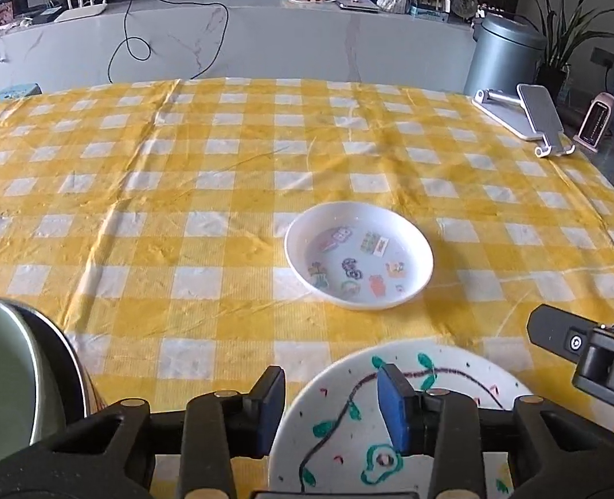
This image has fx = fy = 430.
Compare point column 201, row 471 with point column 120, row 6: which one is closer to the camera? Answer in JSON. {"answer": "point column 201, row 471"}
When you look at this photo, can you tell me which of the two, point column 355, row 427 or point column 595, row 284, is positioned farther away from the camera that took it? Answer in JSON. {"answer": "point column 595, row 284"}
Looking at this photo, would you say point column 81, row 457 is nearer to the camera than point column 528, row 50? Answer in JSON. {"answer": true}
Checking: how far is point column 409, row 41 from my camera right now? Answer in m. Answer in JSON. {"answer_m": 1.429}
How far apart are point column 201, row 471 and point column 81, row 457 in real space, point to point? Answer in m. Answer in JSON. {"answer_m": 0.024}
